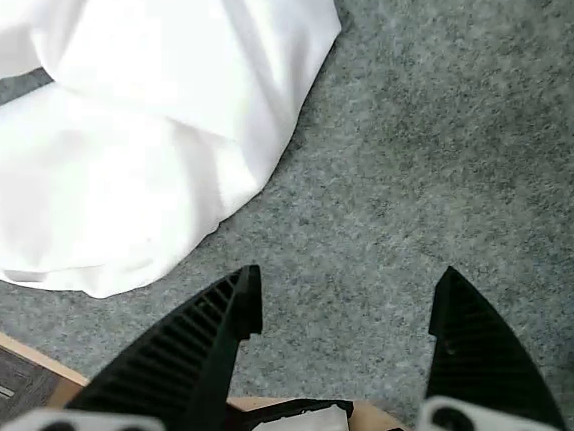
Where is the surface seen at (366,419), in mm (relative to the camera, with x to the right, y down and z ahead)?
(48, 124, 283)

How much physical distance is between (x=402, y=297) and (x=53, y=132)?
17.9 cm

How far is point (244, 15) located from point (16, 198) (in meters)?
0.123

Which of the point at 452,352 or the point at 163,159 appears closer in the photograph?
the point at 452,352

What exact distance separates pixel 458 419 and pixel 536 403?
0.053ft

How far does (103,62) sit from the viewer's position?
165 millimetres

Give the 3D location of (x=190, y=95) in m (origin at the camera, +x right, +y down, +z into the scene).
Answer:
(-0.036, -0.045, 0.168)

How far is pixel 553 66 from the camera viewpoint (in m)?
0.178

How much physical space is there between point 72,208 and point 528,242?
20.9cm

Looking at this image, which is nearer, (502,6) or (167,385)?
(167,385)

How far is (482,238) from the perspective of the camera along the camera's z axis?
0.714 ft

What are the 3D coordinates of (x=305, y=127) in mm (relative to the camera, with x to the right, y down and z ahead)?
(8, -36, 187)

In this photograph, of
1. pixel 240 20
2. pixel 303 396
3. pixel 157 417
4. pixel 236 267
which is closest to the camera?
pixel 157 417

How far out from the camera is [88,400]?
8.3 centimetres

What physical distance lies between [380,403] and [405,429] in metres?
0.030

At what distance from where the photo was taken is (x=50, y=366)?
25.2 centimetres

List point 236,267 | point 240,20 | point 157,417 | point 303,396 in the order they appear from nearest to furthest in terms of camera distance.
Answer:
point 157,417
point 240,20
point 236,267
point 303,396

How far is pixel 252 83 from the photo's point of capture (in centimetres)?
16.6

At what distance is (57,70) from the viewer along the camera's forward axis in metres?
0.165

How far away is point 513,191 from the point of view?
0.205 m

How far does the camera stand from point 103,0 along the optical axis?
156mm

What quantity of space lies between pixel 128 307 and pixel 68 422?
0.165 meters

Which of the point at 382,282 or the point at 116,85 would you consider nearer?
the point at 116,85
